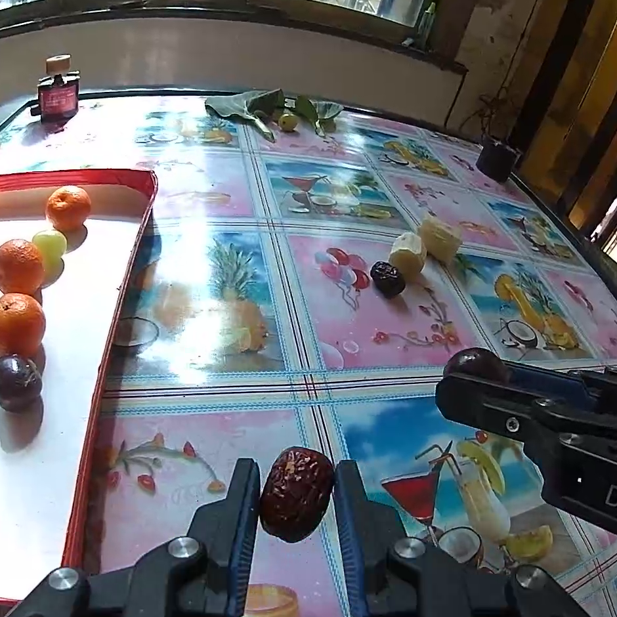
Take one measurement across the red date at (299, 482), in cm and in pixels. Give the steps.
Physical size ≈ 2.9 cm
Edge pixels: (281, 539), (311, 449)
Size in pixels = √((311 - 281)² + (539 - 449)²) = 95 px
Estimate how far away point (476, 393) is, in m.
0.145
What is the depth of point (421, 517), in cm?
18.4
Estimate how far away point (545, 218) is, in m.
0.494
